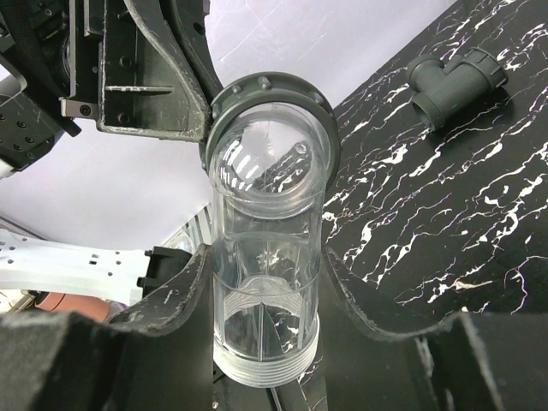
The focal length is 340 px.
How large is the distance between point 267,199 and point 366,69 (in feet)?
2.236

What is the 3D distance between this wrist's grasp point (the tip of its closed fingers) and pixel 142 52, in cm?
12.8

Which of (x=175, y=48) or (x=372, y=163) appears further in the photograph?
(x=372, y=163)

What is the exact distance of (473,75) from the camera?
444 mm

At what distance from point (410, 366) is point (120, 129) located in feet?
0.613

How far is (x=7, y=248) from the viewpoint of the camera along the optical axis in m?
0.397

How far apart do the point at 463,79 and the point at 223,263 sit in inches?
18.08

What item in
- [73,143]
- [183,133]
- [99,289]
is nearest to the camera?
[183,133]

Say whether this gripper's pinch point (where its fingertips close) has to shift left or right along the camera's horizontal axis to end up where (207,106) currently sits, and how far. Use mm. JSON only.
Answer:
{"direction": "left", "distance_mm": 29}

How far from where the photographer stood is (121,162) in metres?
0.672

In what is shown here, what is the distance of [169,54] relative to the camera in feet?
0.508

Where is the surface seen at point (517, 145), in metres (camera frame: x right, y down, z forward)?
(0.290, -0.076, 0.400)

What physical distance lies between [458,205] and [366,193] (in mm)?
134

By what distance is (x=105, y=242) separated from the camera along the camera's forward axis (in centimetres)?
75.5

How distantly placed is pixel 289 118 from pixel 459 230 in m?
0.326

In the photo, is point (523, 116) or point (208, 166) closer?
point (208, 166)

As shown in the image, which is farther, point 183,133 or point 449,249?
point 449,249

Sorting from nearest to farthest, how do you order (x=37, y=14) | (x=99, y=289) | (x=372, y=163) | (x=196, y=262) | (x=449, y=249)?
(x=196, y=262)
(x=37, y=14)
(x=449, y=249)
(x=99, y=289)
(x=372, y=163)

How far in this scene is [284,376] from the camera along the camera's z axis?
0.142 metres

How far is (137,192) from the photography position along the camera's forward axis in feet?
2.350

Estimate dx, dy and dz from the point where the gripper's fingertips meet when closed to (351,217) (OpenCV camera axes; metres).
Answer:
(0.111, -0.007, 0.345)

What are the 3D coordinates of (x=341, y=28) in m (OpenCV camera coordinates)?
(0.127, -0.358, 0.661)

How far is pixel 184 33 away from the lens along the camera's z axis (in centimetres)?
17.6

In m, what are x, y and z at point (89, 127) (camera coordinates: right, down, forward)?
(-0.350, -0.153, 0.619)

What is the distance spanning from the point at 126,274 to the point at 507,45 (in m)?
0.643

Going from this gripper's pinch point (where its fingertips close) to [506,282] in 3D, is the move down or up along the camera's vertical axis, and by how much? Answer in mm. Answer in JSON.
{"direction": "down", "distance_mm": 52}

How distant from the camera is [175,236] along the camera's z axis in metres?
0.786
